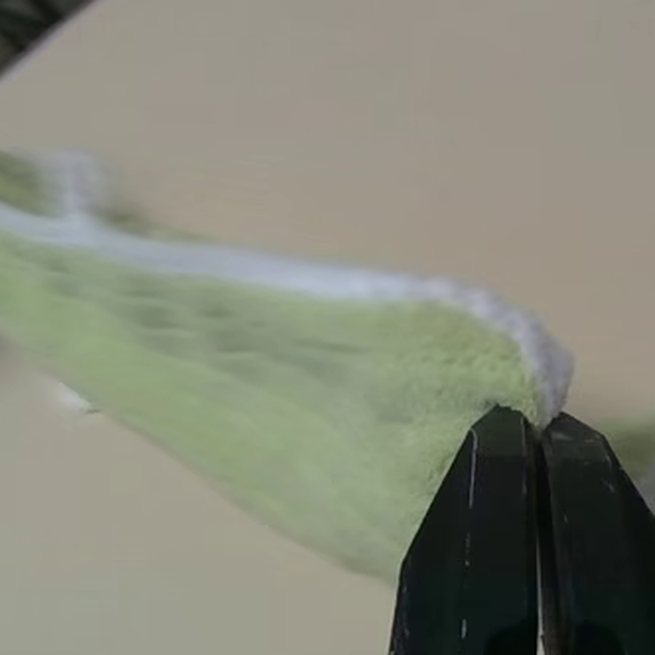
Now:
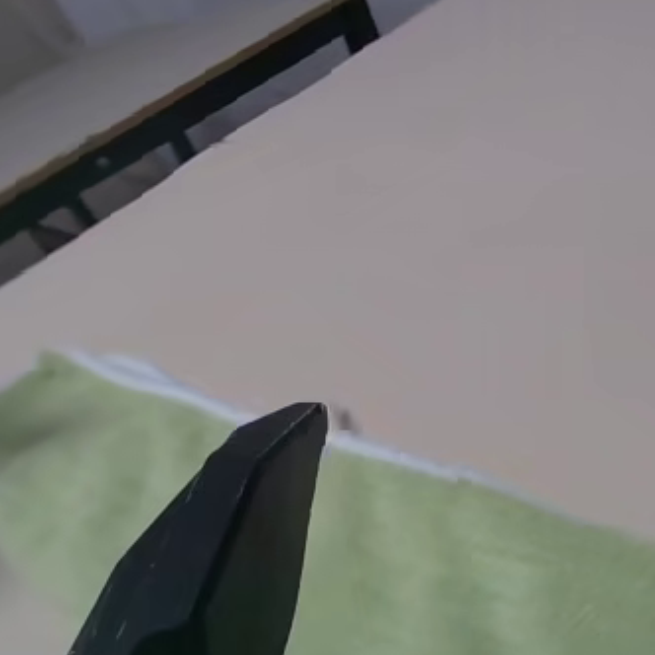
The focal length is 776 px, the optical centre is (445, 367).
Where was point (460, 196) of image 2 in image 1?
[474, 27]
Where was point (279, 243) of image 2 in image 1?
[271, 75]
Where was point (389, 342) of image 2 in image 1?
[402, 217]
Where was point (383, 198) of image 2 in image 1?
[386, 22]
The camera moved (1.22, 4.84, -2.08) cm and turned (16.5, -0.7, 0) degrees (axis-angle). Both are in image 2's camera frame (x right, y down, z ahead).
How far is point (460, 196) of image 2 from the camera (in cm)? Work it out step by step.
In image 1: (474, 27)
Lens distortion: small
Without the rotation = (474, 27) rotated by (-16.5, 0.7, 0) degrees = (481, 269)
Parallax in y = 269 - 196 = 73 px
Pixels from centre = 269 - 367 = -98 px
Depth = (focal length · move down - pixels from centre · move ahead) / parallax = (776 · 4.84 - (-98) · (-2.08)) / 73 = (3755.84 - 203.84) / 73 = 3552 / 73 = 48.7 cm
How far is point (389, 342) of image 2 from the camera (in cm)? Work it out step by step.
In image 1: (402, 217)
Lens distortion: small
Without the rotation = (402, 217) rotated by (-16.5, 0.7, 0) degrees = (412, 443)
Parallax in y = 443 - 342 = 101 px
Pixels from centre = 443 - 367 = 76 px
Depth = (focal length · move down - pixels from centre · move ahead) / parallax = (776 · 4.84 - 76 · (-2.08)) / 101 = (3755.84 - (-158.08)) / 101 = 3913.92 / 101 = 38.8 cm
